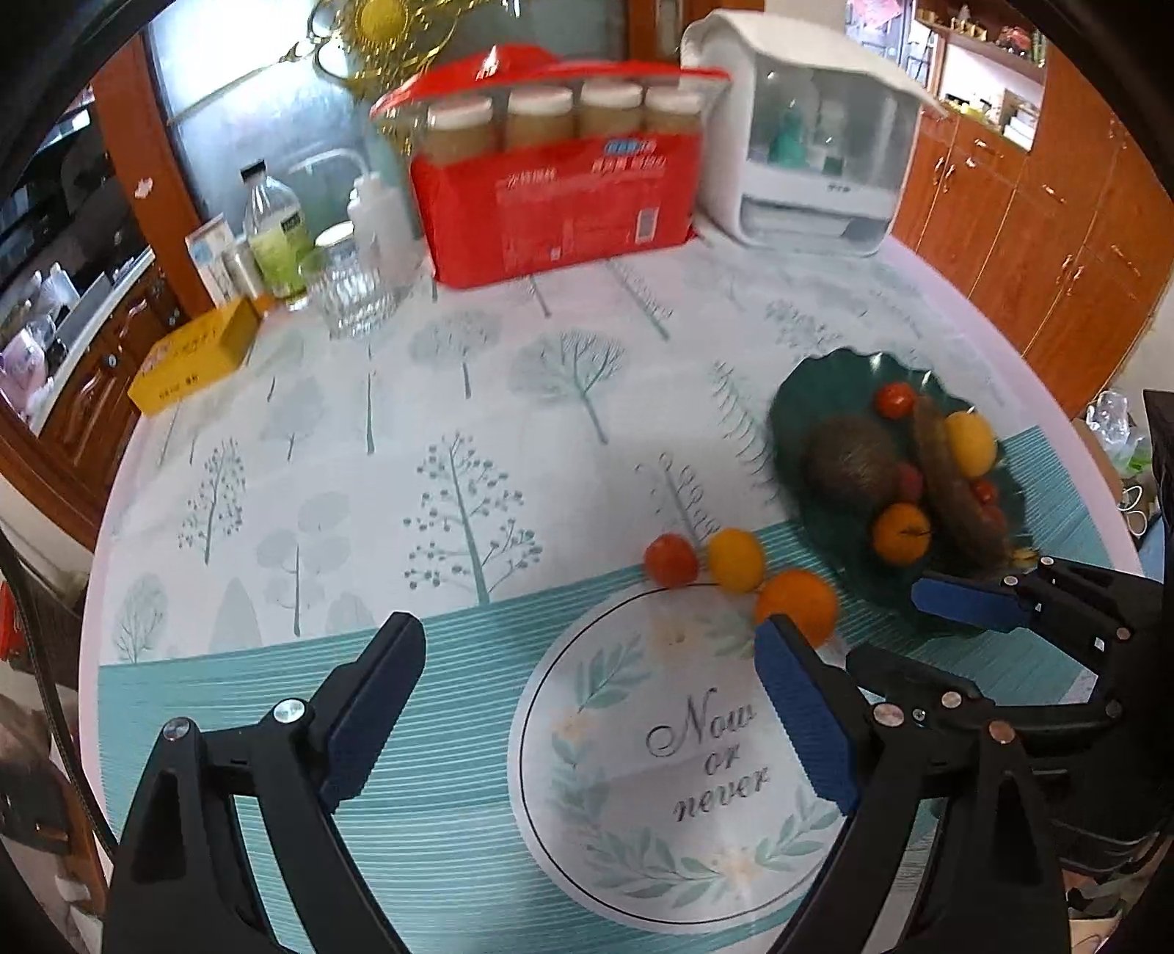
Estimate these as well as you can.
- width (the red tomato near 670,561): 27 mm
- farther one between the red tomato near 670,561 and the dark green plate: the dark green plate
- true distance the cherry tomato near 894,398 to the yellow box near 210,346: 654 mm
- the cherry tomato near 894,398 camera range: 284 mm
